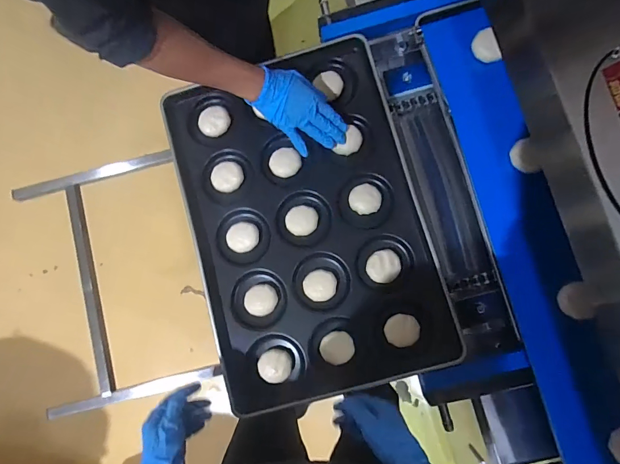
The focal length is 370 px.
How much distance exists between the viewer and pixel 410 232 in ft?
2.07

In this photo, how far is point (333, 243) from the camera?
25.61 inches

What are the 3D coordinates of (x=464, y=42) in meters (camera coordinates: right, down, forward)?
(0.252, -0.310, 0.607)

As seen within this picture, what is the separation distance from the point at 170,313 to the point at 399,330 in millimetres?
979

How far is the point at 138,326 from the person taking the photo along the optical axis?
1.28m

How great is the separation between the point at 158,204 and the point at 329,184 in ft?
2.74

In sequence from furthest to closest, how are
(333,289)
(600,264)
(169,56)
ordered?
(333,289) → (169,56) → (600,264)

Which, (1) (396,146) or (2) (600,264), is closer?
(2) (600,264)

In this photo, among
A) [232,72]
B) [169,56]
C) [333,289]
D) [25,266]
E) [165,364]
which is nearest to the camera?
[169,56]

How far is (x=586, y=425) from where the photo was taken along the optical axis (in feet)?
1.74

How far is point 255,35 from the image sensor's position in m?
0.73

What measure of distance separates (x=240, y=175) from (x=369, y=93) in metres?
0.28

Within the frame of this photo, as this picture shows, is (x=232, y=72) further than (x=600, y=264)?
Yes

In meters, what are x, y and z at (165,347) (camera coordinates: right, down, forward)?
(-0.515, 0.414, 1.303)

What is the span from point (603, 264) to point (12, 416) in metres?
2.13

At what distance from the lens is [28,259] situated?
4.650 ft

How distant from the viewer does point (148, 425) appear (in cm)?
50.3

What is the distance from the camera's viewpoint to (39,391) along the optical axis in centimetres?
160.0

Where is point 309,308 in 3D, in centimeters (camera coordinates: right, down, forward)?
(-0.1, 13.3, 64.0)

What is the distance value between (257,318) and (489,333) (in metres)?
0.41

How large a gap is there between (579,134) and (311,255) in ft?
1.37

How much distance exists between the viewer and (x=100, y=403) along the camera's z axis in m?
0.66

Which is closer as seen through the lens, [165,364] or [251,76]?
[251,76]
